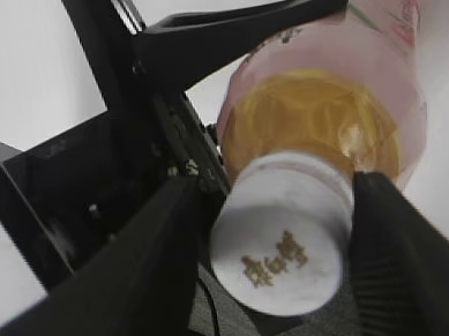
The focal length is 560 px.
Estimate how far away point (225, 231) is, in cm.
11.5
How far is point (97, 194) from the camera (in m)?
0.187
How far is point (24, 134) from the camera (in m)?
0.599
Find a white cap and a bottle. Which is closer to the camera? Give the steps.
White cap: at (281, 234), depth: about 11.3 cm
Bottle: at (324, 105), depth: about 14.3 cm
Compare the depths: 11.3 < 14.3
Closer: white cap
